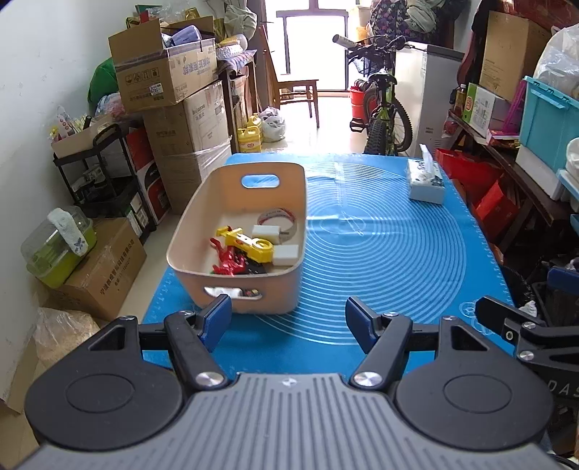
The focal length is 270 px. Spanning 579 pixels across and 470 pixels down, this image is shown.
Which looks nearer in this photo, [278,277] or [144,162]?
[278,277]

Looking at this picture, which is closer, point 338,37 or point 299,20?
point 338,37

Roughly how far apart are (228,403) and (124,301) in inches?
45.24

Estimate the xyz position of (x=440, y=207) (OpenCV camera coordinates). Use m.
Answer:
(0.366, -0.072, 0.587)

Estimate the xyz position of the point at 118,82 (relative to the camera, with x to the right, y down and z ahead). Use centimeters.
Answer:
(-68.6, -61.5, 79.0)

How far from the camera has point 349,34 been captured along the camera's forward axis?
2.442m

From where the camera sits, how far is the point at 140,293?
38.72 inches

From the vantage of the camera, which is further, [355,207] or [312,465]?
[355,207]

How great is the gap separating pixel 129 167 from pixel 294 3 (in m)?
2.712

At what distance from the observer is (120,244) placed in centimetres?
94.4

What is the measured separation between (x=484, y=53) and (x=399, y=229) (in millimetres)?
1115

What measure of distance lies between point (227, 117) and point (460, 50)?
1.885 meters

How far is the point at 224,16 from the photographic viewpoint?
1.435m

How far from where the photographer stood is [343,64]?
2.752 metres

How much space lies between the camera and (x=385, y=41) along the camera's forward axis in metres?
1.247

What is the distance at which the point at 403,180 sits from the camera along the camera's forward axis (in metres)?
0.678

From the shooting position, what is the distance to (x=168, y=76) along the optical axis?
788mm

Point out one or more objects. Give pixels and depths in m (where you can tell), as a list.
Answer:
- teal crate (546,118)
- red toy (227,262): 0.445 m
- blue mat (390,253): 0.492 m
- beige plastic bin (202,216): 0.494 m
- yellow toy (253,246): 0.454 m
- bicycle (384,108): 1.103 m
